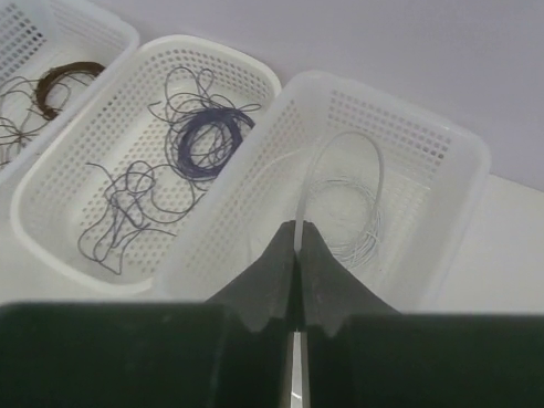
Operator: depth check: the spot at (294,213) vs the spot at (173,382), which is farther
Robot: I think the spot at (294,213).
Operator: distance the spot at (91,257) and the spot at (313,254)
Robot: ~54.6 cm
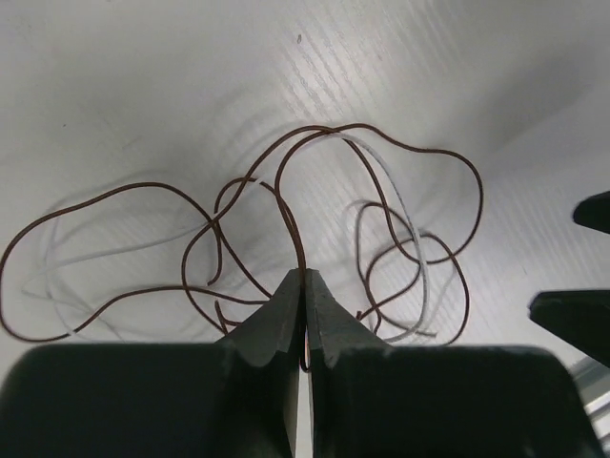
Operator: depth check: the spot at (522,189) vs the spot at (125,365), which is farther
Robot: I think the spot at (522,189).
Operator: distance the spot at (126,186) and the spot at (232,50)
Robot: ~7.7 cm
